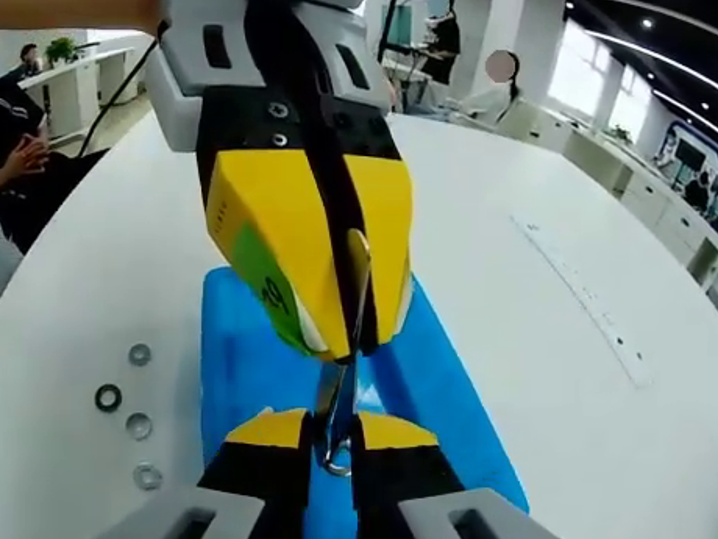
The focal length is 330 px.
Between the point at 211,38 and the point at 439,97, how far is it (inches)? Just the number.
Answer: 98.5
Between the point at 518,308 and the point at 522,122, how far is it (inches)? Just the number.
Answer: 160.1
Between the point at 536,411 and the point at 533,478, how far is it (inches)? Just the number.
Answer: 2.1
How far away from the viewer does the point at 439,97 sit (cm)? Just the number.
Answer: 216.8
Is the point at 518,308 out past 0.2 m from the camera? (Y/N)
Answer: Y
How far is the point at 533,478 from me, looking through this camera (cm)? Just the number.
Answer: 15.7
